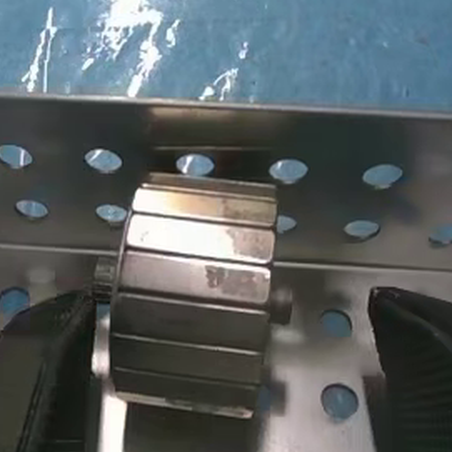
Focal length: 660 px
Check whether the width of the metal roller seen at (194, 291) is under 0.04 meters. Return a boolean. true
